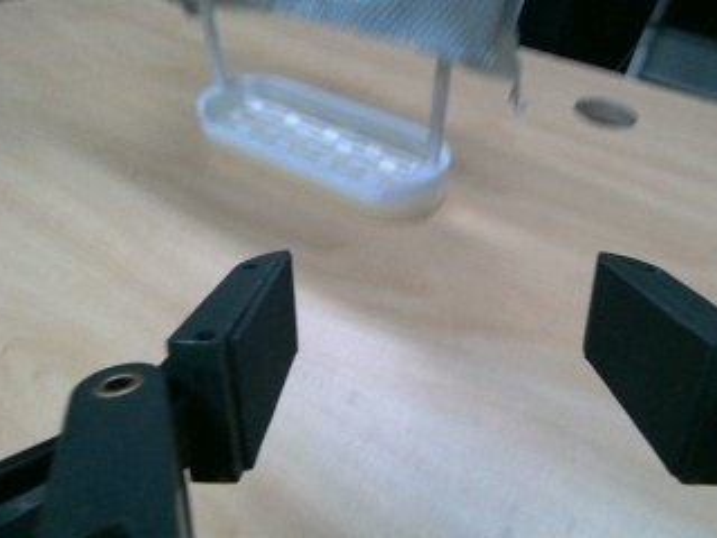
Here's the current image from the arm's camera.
Now find how far the grey disc at column 606, row 115 is from point column 388, row 377.
~29.7 cm.
camera to point column 433, row 59 distance pls
~42.9 cm.
I want the one farther from the camera, the grey disc at column 606, row 115 or point column 388, row 377.
The grey disc at column 606, row 115.
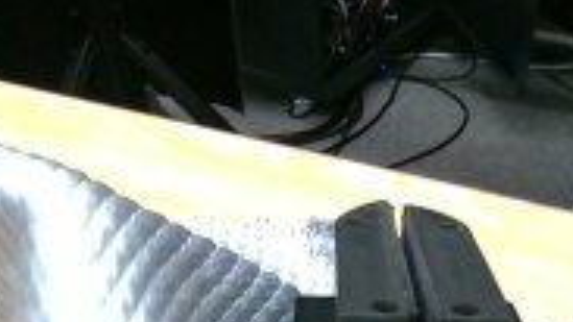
Now find how far point column 324, row 123 is from point column 499, row 117.
~42.0 cm.
camera to point column 533, row 170 distance pls
~142.9 cm.
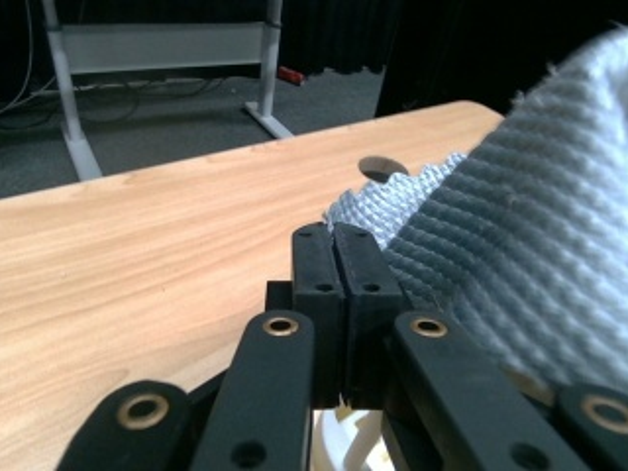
Now find how far point column 318, row 40 is from point column 228, row 238.
~209.1 cm.
camera to point column 228, row 238 distance pls
~30.4 cm.
